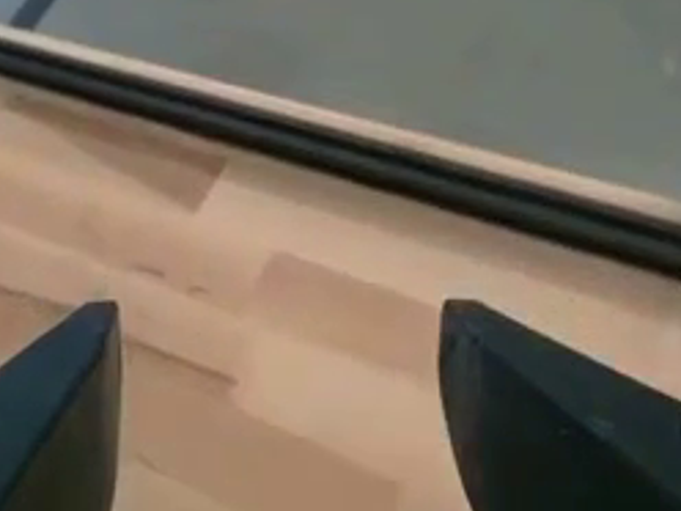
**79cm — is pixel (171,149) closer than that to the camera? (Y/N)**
Y.

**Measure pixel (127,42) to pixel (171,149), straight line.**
146.4cm.

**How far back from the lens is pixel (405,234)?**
48.6cm.

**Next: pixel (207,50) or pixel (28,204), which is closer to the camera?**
Pixel (28,204).

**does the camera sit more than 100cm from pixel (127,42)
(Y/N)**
Y.

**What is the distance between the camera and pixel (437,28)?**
179.1cm.

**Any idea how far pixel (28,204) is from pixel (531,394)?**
49.0cm.

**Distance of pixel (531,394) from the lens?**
8.8cm.

